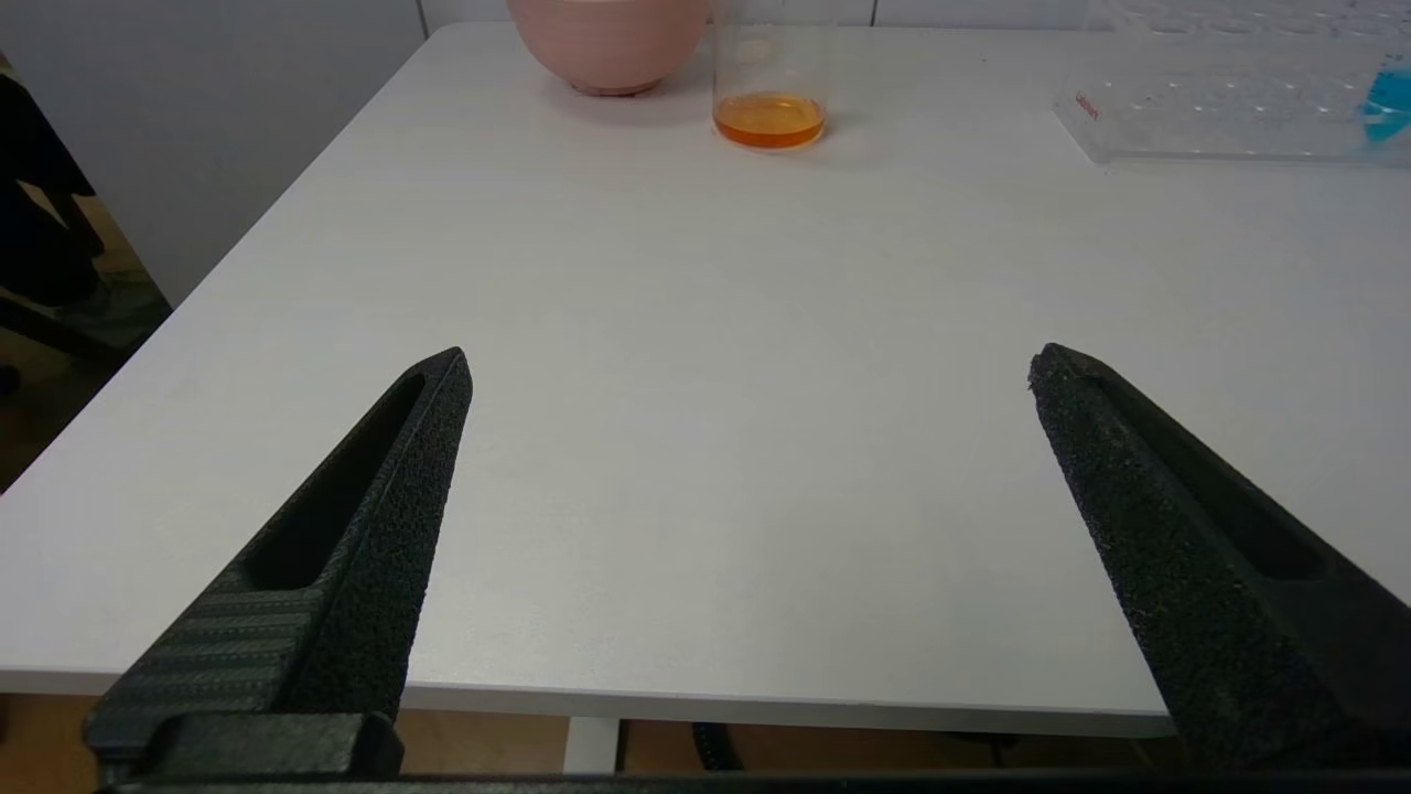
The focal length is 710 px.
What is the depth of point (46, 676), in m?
0.22
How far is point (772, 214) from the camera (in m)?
0.40
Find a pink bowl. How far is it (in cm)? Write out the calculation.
Location: (610, 42)
Edge pixels: (528, 47), (693, 47)
Size in pixels = 693 - 528 = 165 px
True size ≈ 11.2 cm
Depth = focal length × true size / size in pixels = 710 × 11.2 / 165 = 48.2 cm
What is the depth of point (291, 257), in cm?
37.2
